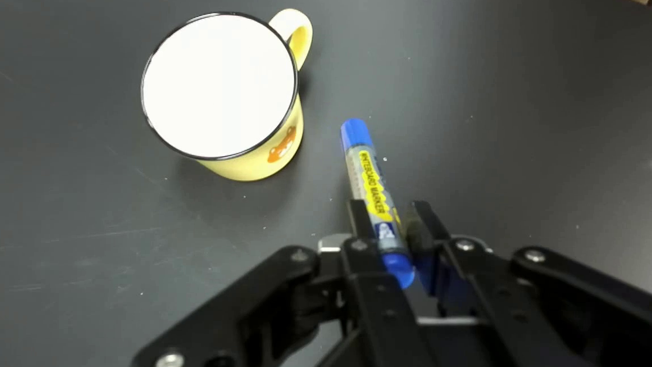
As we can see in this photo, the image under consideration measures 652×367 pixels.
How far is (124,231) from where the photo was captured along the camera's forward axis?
0.316m

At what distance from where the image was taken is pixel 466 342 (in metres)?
0.091

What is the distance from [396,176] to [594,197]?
14.2 cm

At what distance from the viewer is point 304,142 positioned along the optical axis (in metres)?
0.324

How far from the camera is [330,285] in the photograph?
4.74 inches

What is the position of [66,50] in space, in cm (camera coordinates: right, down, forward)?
(-22.1, -11.3, 34.9)

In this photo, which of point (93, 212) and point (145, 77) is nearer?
point (145, 77)

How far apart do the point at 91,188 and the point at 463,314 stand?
12.18 inches

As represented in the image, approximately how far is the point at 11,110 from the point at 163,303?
20.9 centimetres

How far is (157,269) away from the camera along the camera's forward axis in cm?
30.9

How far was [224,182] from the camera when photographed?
32.0 centimetres

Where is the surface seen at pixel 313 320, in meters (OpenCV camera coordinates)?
(-0.004, 0.040, 0.122)

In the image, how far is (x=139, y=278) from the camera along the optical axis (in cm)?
30.9

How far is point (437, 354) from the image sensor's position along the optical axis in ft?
0.285

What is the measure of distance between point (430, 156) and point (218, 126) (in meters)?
0.162

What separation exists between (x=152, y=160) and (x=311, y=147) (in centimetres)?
12.6

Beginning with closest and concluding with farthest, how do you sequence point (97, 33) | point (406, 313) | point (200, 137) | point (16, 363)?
point (406, 313) < point (200, 137) < point (16, 363) < point (97, 33)

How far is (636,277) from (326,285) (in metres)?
0.279

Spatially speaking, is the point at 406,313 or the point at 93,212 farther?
the point at 93,212

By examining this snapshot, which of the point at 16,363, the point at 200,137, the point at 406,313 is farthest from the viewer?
the point at 16,363

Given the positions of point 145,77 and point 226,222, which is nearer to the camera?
point 145,77

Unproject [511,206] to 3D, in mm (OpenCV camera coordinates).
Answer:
(135, 17, 307)

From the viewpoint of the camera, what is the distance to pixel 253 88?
0.243 meters
